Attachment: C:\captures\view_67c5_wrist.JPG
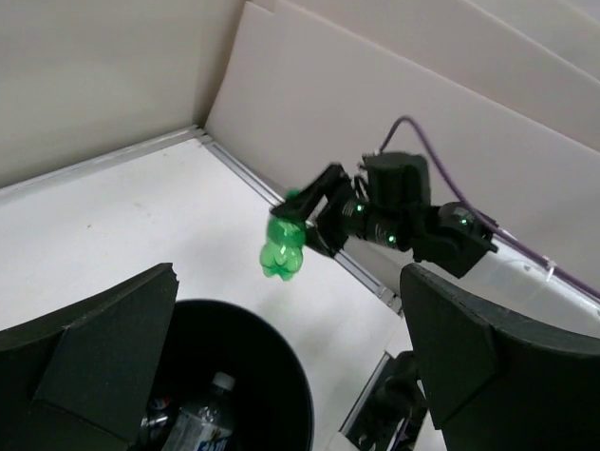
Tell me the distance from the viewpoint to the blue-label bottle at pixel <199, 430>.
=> 449 millimeters
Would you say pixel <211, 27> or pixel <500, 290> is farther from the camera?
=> pixel <211, 27>
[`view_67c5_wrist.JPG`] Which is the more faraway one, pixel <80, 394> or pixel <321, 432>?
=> pixel <321, 432>
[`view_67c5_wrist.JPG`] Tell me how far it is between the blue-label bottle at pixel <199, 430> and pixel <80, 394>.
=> 426 millimeters
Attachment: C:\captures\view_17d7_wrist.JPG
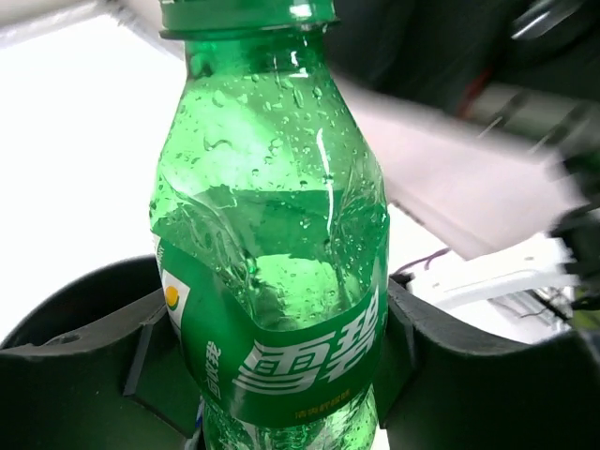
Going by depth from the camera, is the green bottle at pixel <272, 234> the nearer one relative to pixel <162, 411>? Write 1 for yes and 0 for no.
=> 1
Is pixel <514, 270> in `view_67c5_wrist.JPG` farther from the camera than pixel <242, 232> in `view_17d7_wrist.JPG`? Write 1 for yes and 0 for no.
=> 1
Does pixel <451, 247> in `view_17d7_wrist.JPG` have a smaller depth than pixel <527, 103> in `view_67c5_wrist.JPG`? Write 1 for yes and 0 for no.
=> 0
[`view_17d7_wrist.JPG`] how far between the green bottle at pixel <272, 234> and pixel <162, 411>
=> 61 millimeters
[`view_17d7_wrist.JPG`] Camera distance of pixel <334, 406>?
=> 85 millimeters
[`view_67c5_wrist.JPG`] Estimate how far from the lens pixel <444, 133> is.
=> 747 millimeters
